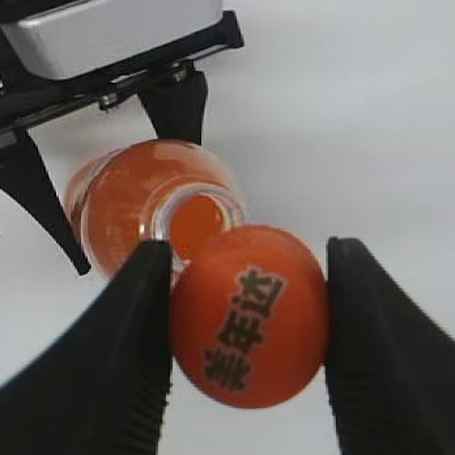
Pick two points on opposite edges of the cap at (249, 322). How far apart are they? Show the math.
Physical size ≈ 3.2 cm
Edge pixels: (249, 224), (249, 408)
Apparent size = 408 − 224 = 184 px
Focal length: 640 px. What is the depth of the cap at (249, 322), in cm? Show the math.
Distance = focal length × physical size ÷ apparent size = 640 × 3.2 ÷ 184 = 11.1 cm
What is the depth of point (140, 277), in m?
0.10
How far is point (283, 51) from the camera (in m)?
0.44
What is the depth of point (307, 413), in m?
0.43
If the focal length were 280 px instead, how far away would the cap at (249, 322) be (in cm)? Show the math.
Distance = focal length × physical size ÷ apparent size = 280 × 3.2 ÷ 184 = 4.9 cm
